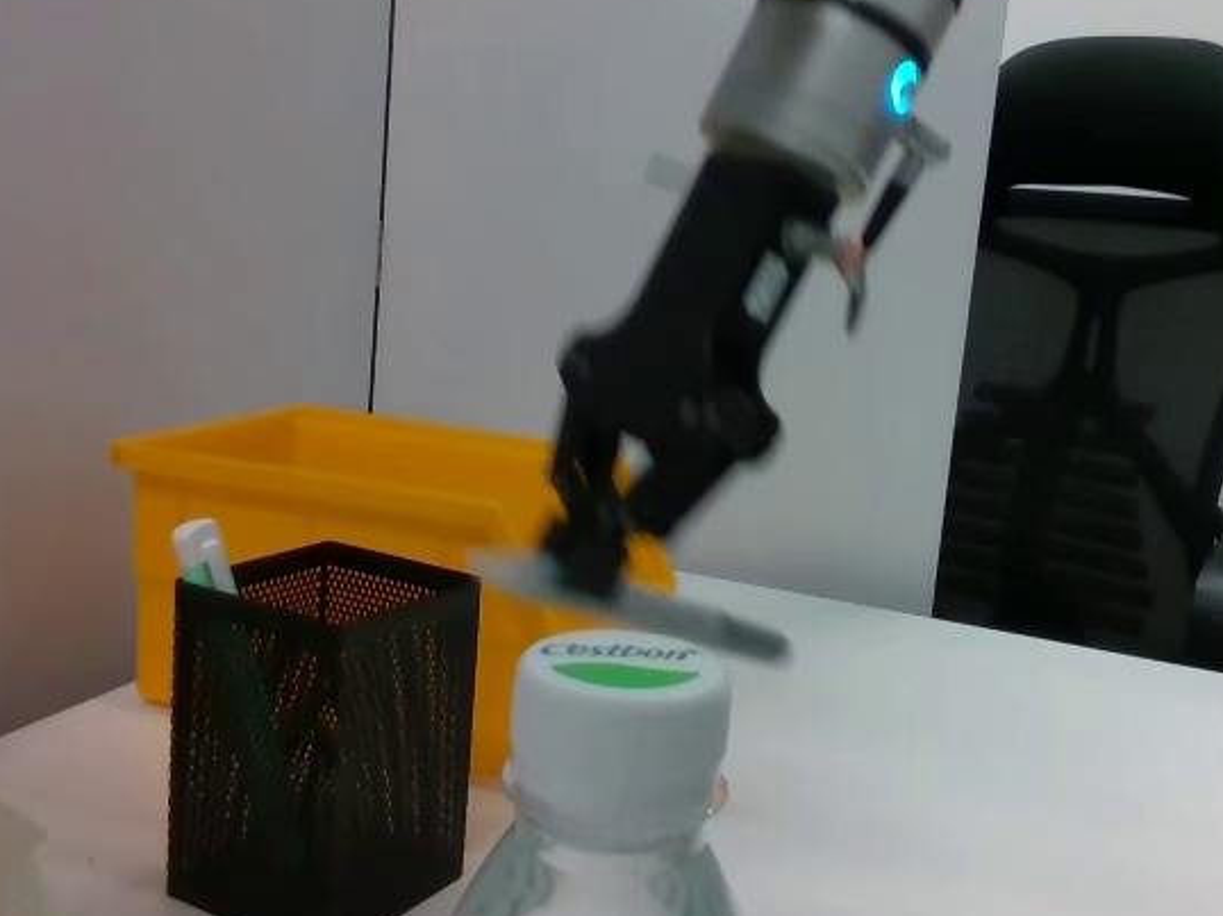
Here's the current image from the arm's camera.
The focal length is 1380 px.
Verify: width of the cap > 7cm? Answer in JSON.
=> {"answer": false}
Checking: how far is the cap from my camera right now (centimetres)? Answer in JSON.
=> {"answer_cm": 18.6}
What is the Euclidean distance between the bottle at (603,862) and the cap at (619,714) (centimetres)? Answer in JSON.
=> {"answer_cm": 2.1}
